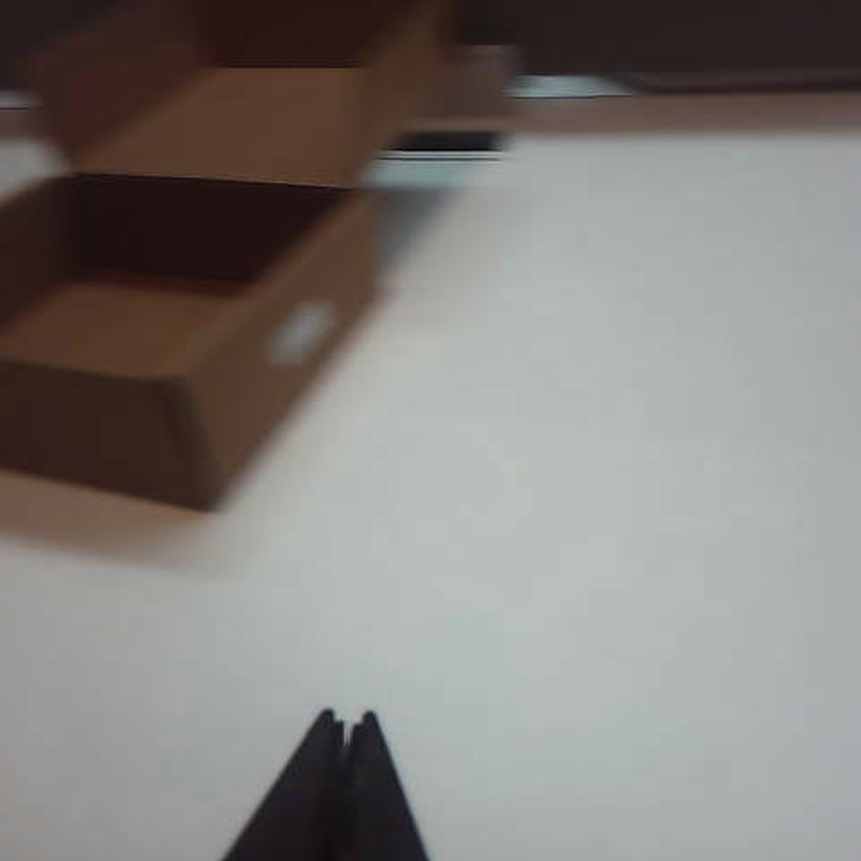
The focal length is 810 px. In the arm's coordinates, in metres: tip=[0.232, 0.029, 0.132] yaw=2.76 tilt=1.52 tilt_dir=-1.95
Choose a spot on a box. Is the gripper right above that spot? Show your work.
Box: pixel (131, 343)
Going straight down, the gripper lands: below the image
Offset right in the image ≈ -0.159 m
Offset up in the image ≈ 0.319 m
Image right, in the arm's axes = (cos(yaw), sin(yaw)) = (cos(2.76), sin(2.76)) = (-0.928, 0.372)
Image up, in the arm's axes = (-sin(yaw), cos(yaw)) = (-0.372, -0.928)
Move = offset right * image right + offset up * image up = -0.159 * (-0.928, 0.372) + 0.319 * (-0.372, -0.928) = (0.029, -0.355) m
New position = tip + move = (0.232, 0.029) + (0.029, -0.355) = (0.261, -0.326) m
Length of the move = sqrt(0.029^2 + (-0.355)^2) = 0.356 m
Lined up (within 0.02 m)? 0.356 >= 0.02, so no
